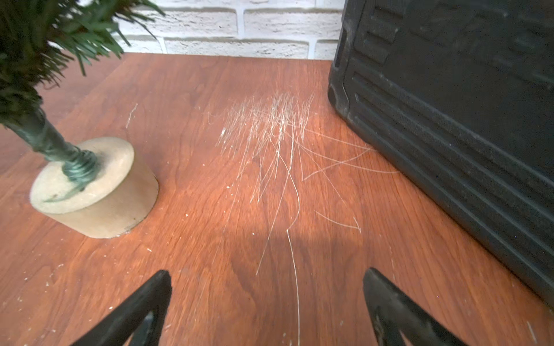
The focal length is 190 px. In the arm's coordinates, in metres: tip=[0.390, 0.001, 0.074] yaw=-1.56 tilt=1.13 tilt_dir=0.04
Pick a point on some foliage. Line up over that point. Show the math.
Foliage: at (37, 23)
Going straight down, the gripper lands at: (272, 298)
Error right in the picture: about -0.105 m
Error up in the picture: about 0.084 m
Picture right, in the arm's axes = (cos(yaw), sin(yaw)) = (cos(-1.56), sin(-1.56)) = (0.011, -1.000)
Picture up, in the arm's axes = (-sin(yaw), cos(yaw)) = (1.000, 0.011)
Move = error right * picture right + error up * picture up = -0.105 * (0.011, -1.000) + 0.084 * (1.000, 0.011) = (0.083, 0.106) m
Goal = tip + move = (0.390, 0.001) + (0.083, 0.106) = (0.473, 0.107) m
Distance to move = sqrt(0.083^2 + 0.106^2) = 0.135 m
Lined up before moving (within 0.02 m)? 0.135 >= 0.02, so no
